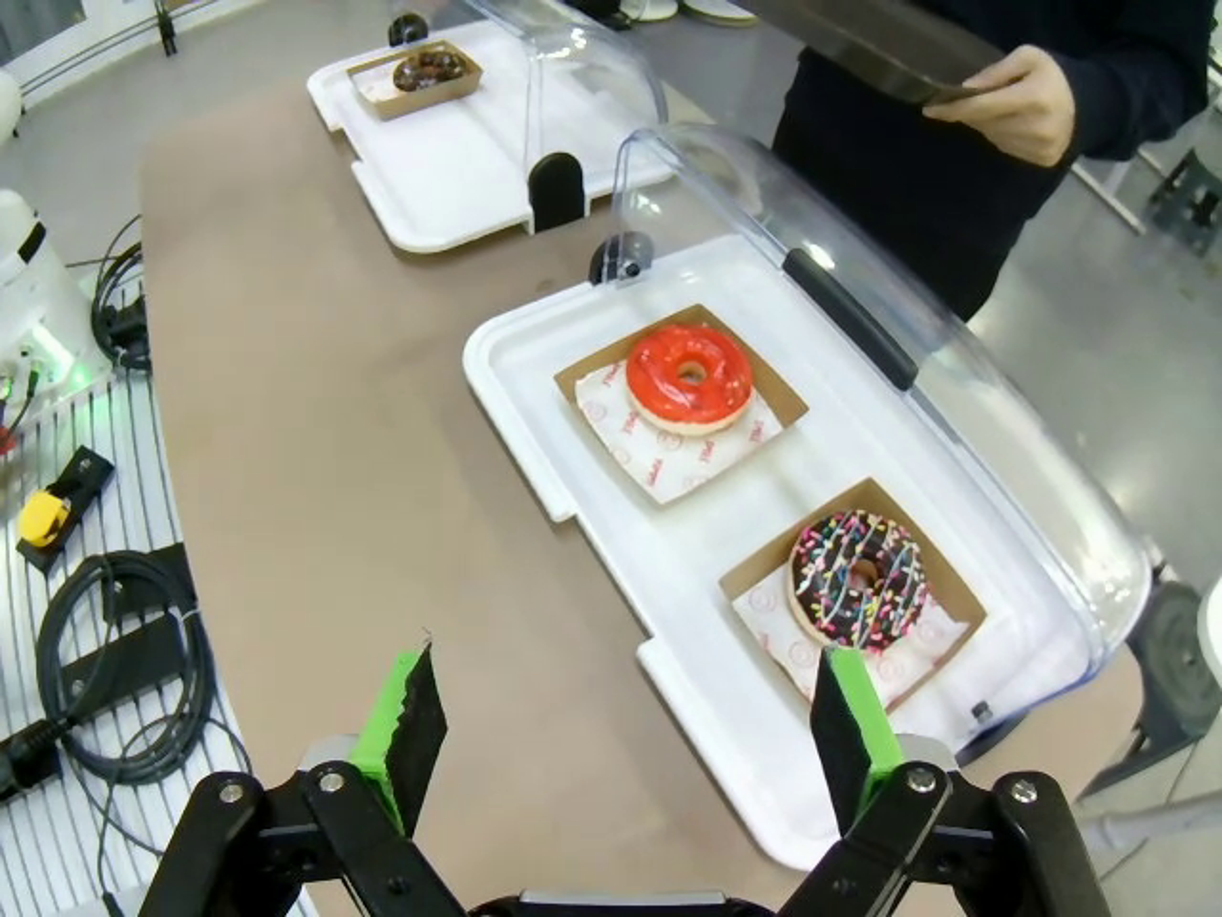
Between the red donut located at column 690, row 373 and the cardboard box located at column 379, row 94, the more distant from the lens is the cardboard box.
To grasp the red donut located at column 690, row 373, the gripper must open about 9.1 centimeters.
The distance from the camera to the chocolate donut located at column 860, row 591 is 41.2 centimeters.
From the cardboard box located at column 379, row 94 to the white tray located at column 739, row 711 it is 80.1 centimeters.
